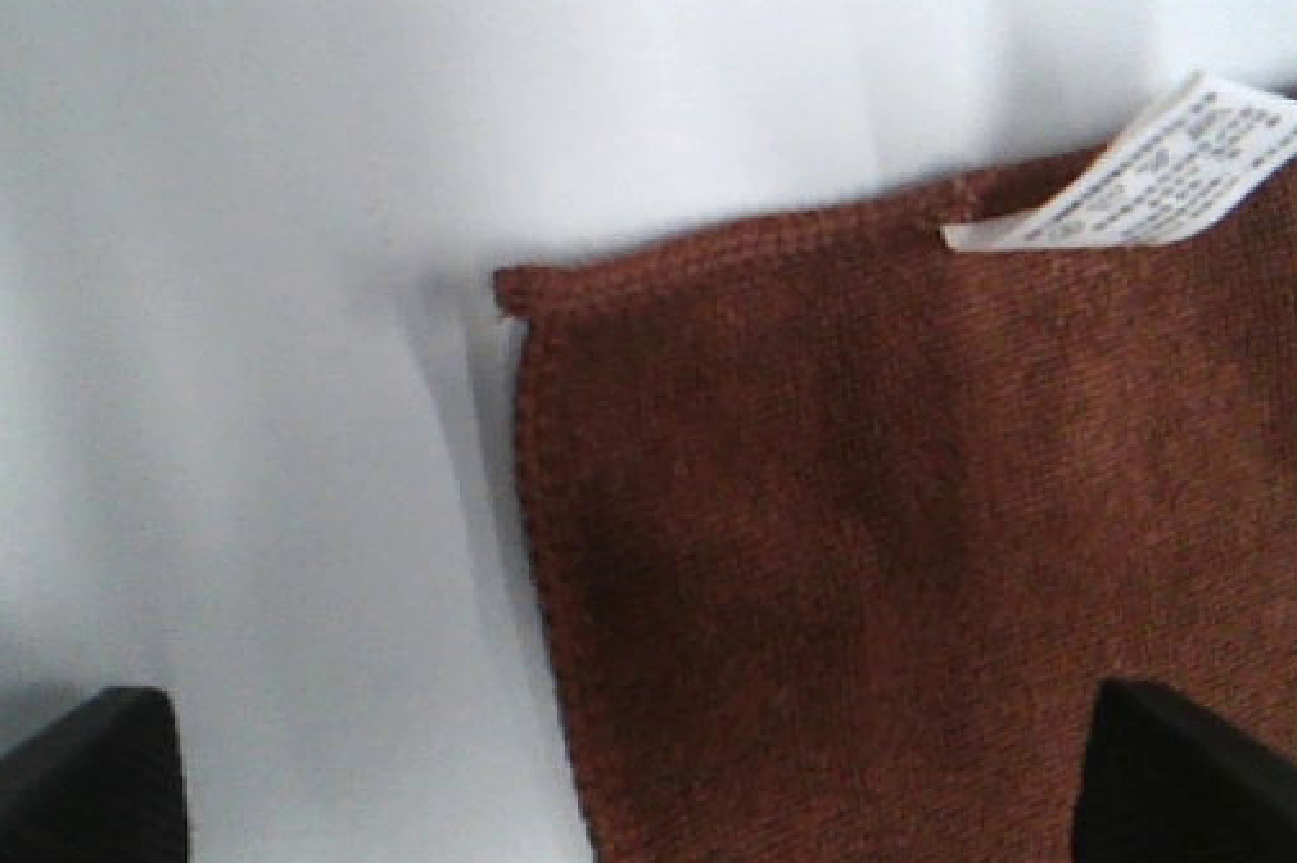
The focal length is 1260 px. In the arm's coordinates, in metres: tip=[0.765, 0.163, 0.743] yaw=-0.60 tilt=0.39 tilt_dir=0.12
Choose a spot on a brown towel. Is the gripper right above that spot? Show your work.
Brown towel: at (871, 489)
Where the gripper would land: (549, 687)
Error right in the picture ≈ 0.043 m
Error up in the picture ≈ 0.022 m
Picture right, in the arm's axes = (cos(yaw), sin(yaw)) = (cos(-0.60), sin(-0.60)) = (0.825, -0.565)
Picture up, in the arm's axes = (-sin(yaw), cos(yaw)) = (0.565, 0.825)
Move = error right · picture right + error up · picture up = 0.043 · (0.825, -0.565) + 0.022 · (0.565, 0.825) = (0.048, -0.006) m
New position = tip + move = (0.765, 0.163) + (0.048, -0.006) = (0.813, 0.157) m
Distance to move = √(0.048² + (-0.006)²) = 0.048 m
Lined up (within 0.02 m)? 0.048 ≥ 0.02, so no
